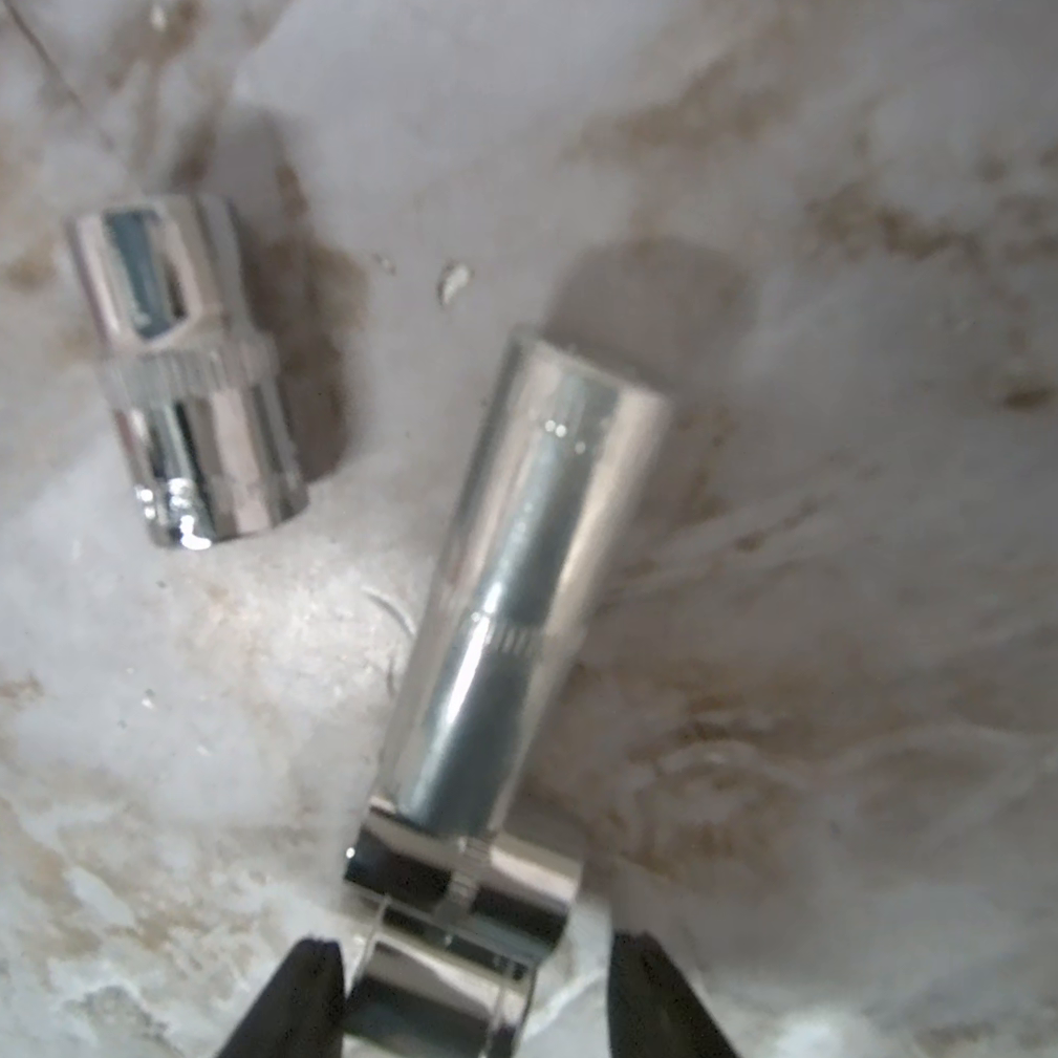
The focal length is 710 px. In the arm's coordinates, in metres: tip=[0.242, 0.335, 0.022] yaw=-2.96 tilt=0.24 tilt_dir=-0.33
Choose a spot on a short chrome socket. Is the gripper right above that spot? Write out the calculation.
Short chrome socket: pixel (436, 1002)
Where the gripper would land: (483, 974)
Error right in the picture ~ -0.003 m
Error up in the picture ~ 0.008 m, ignoring height (the point only appears below the landing spot because of the viewpoint)
Picture right, in the arm's axes = (cos(yaw), sin(yaw)) = (cos(-2.96), sin(-2.96)) = (-0.984, -0.181)
Picture up, in the arm's axes = (-sin(yaw), cos(yaw)) = (0.181, -0.984)
Move = error right * picture right + error up * picture up = -0.003 * (-0.984, -0.181) + 0.008 * (0.181, -0.984) = (0.004, -0.007) m
Goal = tip + move = (0.242, 0.335) + (0.004, -0.007) = (0.246, 0.328) m
Distance to move = sqrt(0.004**2 + (-0.007)**2) = 0.008 m
Lined up (within 0.02 m)? 0.008 < 0.02, so yes
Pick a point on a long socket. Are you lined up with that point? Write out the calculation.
Long socket: pixel (522, 589)
Where the gripper would land: (483, 974)
Error right in the picture ~ 0.005 m
Error up in the picture ~ 0.055 m
Picture right, in the arm's axes = (cos(yaw), sin(yaw)) = (cos(-2.96), sin(-2.96)) = (-0.984, -0.181)
Picture up, in the arm's axes = (-sin(yaw), cos(yaw)) = (0.181, -0.984)
Move = error right * picture right + error up * picture up = 0.005 * (-0.984, -0.181) + 0.055 * (0.181, -0.984) = (0.005, -0.055) m
Goal = tip + move = (0.242, 0.335) + (0.005, -0.055) = (0.247, 0.280) m
Distance to move = sqrt(0.005**2 + (-0.055)**2) = 0.055 m
Lined up (within 0.02 m)? 0.055 >= 0.02, so no
